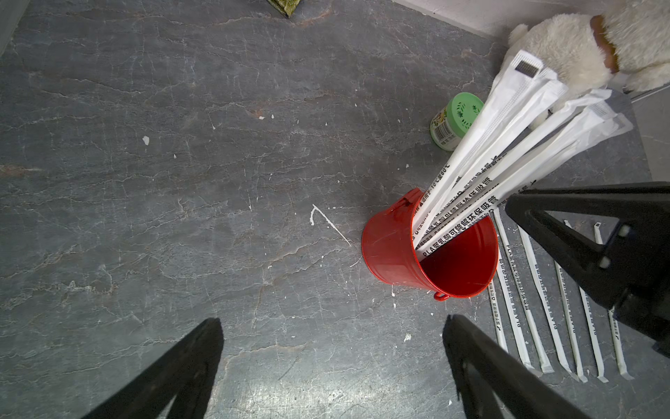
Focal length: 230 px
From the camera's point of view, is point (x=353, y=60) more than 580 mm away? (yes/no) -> No.
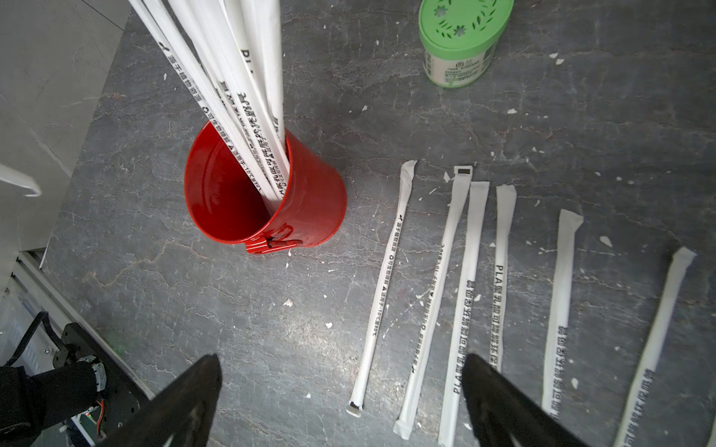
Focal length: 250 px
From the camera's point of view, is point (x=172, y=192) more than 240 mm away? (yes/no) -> Yes.
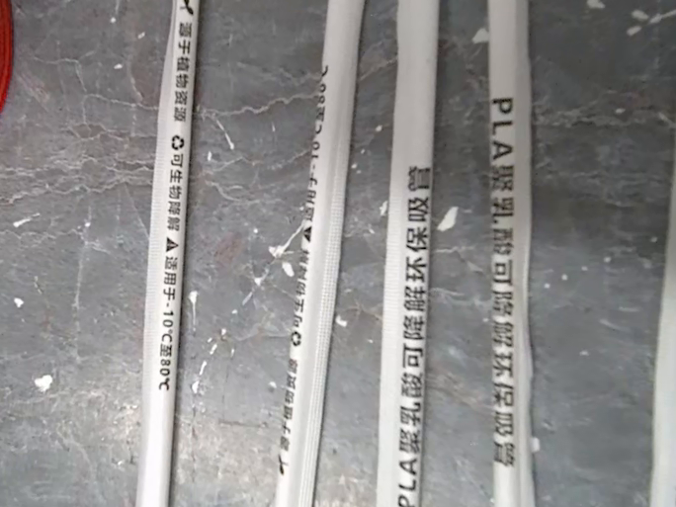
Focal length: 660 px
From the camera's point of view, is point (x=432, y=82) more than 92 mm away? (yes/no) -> Yes.
